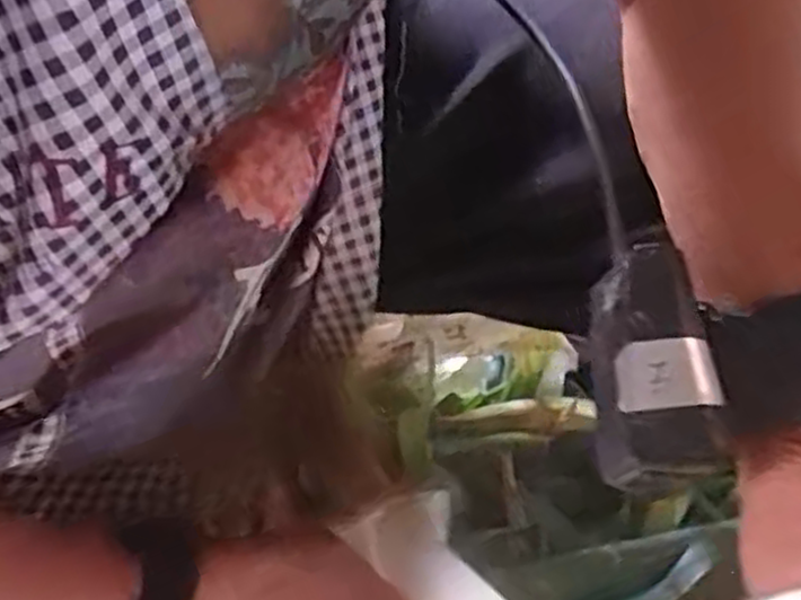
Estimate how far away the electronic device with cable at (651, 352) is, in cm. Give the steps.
Edges: (641, 241), (666, 491)
Actual span ≈ 7.2 cm
Span in pixels = sqrt((666 - 641)^2 + (491 - 241)^2) = 251 px
Focal length ≈ 840 px
Distance from the camera = focal length * actual span / span in pixels = 840 * 7.2 / 251 = 24.1 cm
